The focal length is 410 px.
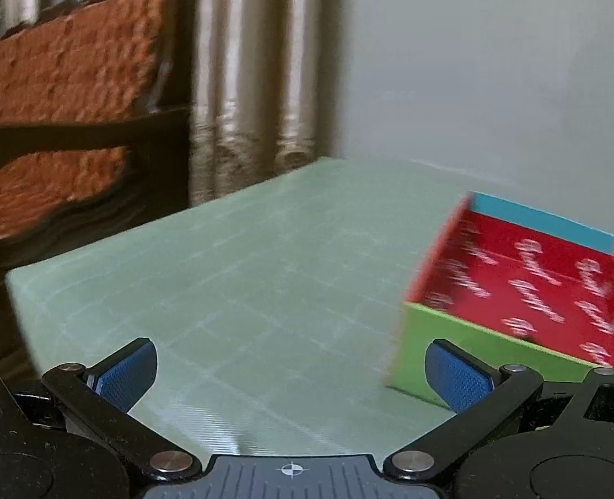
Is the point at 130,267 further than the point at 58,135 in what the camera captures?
No

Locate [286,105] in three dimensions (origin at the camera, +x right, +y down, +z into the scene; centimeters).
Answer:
(-3.4, -24.6, 67.3)

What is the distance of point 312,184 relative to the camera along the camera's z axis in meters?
0.546

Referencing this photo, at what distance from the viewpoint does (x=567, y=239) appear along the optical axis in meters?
0.342

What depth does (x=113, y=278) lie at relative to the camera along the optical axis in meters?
0.296

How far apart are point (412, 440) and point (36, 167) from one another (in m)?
1.183

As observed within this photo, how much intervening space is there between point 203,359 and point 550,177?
1.837ft

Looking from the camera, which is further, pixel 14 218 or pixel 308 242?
pixel 14 218

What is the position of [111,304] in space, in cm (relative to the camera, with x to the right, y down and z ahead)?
(-13.7, 3.9, 26.5)

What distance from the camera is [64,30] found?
35.78 inches

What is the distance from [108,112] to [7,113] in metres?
0.777

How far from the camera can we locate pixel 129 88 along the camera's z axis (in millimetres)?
722

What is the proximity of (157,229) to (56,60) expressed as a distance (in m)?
0.942

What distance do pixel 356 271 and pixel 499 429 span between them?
10.61 inches

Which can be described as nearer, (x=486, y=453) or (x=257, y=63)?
(x=486, y=453)

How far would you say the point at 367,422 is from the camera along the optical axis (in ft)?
0.638

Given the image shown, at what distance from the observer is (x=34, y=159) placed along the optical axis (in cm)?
97.8

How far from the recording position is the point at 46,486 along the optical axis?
0.046 meters

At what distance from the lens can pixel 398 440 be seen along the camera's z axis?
184 millimetres

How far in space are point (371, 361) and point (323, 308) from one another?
0.061m

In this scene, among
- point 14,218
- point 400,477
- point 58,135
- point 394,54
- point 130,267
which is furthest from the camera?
point 14,218

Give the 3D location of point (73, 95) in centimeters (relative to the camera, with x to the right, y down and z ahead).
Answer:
(-57.4, -38.0, 85.1)

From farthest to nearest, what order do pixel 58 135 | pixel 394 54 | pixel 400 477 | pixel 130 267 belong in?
pixel 394 54 → pixel 58 135 → pixel 130 267 → pixel 400 477
